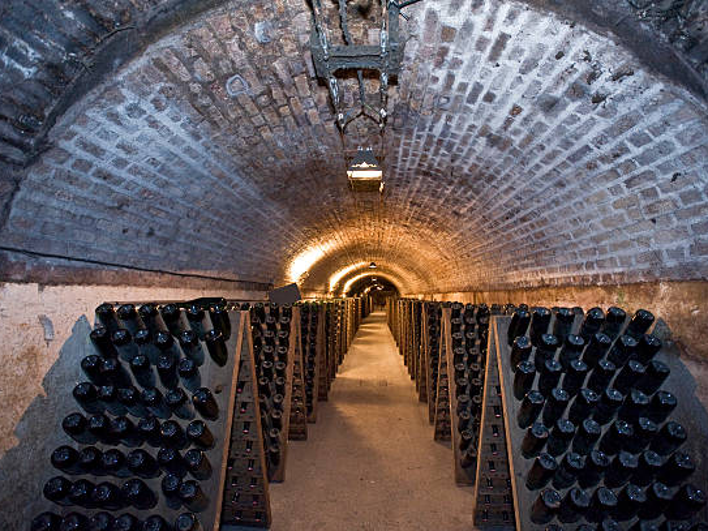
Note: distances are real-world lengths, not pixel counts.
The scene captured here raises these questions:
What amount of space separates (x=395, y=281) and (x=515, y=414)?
52.9ft

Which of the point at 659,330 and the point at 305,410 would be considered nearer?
the point at 659,330

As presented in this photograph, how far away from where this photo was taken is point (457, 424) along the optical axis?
3.03m

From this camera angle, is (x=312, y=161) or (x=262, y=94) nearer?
(x=262, y=94)

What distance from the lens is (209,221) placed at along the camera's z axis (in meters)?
4.56

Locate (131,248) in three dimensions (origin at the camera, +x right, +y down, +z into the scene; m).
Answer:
(-2.25, -0.17, 3.79)

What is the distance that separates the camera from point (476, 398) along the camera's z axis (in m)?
3.10

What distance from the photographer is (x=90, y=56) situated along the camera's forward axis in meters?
2.13

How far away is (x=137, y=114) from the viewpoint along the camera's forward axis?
265 centimetres

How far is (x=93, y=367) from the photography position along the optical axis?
188cm

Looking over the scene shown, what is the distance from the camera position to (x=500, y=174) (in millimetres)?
3811

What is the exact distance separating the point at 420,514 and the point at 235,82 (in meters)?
3.38

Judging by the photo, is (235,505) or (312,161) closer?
(235,505)

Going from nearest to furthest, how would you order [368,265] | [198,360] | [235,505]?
[198,360], [235,505], [368,265]

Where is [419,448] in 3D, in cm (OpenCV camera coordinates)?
(65, 182, 359)

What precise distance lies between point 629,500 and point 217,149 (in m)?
3.73

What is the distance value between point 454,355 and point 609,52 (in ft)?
8.27

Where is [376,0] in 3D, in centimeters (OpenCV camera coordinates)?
(13, -154, 212)

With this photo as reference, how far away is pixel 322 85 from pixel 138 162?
64.7 inches

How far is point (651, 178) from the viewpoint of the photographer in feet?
8.31

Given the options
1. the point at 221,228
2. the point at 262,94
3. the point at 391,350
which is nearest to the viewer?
the point at 262,94

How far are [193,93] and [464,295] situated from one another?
683 centimetres

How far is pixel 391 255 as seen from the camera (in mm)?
11301
